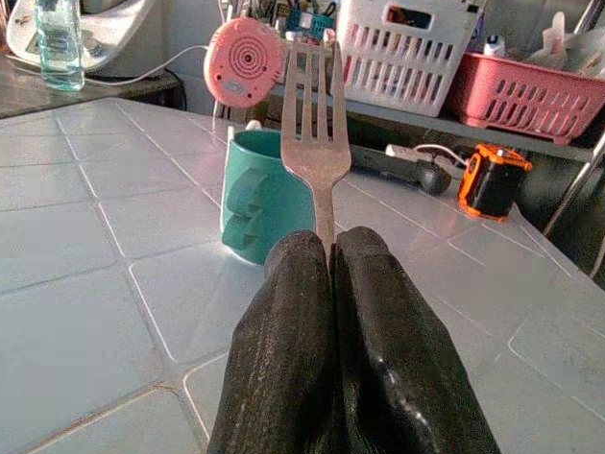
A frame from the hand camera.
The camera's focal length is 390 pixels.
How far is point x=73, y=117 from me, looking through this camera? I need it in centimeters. 58 cm
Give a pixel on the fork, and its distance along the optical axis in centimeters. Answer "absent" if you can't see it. x=316, y=141, 13 cm
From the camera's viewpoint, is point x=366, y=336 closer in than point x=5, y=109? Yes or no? Yes
